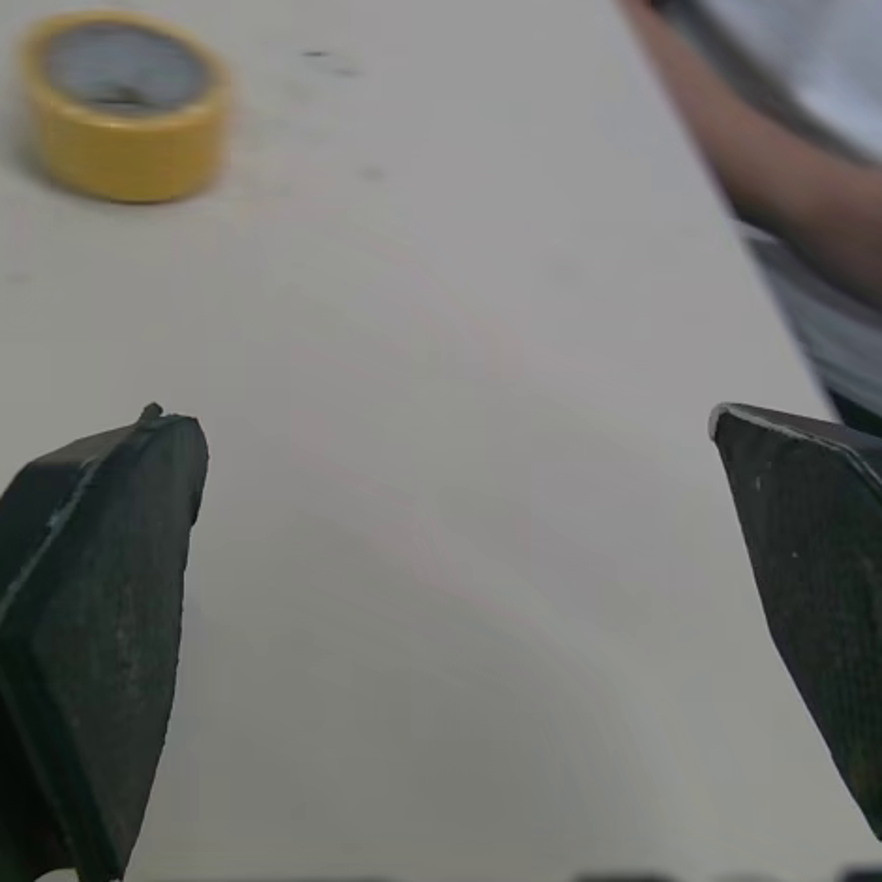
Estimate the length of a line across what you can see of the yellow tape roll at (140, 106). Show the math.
True span ≈ 4.6 cm
Edge pixels: (30, 106), (229, 106)
Span in the image = 229 - 30 = 199 px
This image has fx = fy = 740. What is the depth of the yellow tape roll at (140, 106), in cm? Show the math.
Distance = focal length × true span / span in the image = 740 × 4.6 / 199 = 17.1 cm
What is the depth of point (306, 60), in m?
0.25
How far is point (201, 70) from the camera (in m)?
0.19
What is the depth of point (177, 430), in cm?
9.2
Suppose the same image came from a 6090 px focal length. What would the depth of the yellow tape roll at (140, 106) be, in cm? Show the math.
Distance = focal length × true span / span in the image = 6090 × 4.6 / 199 = 140.8 cm
